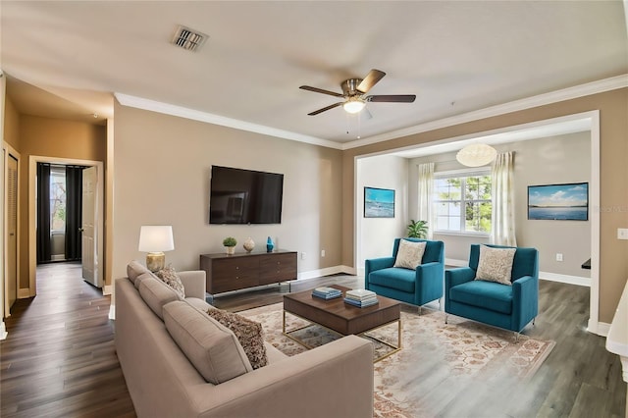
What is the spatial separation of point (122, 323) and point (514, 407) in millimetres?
2863

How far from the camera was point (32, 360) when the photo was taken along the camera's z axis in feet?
8.87

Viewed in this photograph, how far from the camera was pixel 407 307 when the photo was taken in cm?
423

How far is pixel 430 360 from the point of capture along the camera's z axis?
2.72 metres

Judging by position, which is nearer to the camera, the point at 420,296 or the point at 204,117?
the point at 420,296

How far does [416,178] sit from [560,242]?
131 inches

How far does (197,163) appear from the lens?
464 centimetres

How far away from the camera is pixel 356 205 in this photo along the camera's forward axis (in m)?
6.43

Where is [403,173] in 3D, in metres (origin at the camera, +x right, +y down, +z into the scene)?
(2.35, -0.94, 8.15)

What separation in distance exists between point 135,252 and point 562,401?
454 cm

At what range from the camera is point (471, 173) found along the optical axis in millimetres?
7160

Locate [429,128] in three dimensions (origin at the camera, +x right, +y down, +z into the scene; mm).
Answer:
(1868, -1311, 5047)

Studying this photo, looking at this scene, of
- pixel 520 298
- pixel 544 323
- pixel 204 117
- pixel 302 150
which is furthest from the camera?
pixel 302 150

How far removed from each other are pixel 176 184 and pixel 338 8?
3.25m

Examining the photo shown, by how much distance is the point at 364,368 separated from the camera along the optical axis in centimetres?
152

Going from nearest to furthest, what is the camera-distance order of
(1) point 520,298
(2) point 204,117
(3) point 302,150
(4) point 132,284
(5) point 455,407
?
(5) point 455,407 → (4) point 132,284 → (1) point 520,298 → (2) point 204,117 → (3) point 302,150

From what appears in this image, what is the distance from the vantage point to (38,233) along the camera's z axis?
778cm

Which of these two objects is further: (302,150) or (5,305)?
(302,150)

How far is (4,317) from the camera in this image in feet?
11.9

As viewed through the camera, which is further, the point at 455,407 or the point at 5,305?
the point at 5,305

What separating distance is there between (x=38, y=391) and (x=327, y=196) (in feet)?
16.4

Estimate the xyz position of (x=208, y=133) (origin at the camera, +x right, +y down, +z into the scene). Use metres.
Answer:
(-1.61, -1.15, 4.76)

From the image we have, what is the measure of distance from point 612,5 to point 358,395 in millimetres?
3075
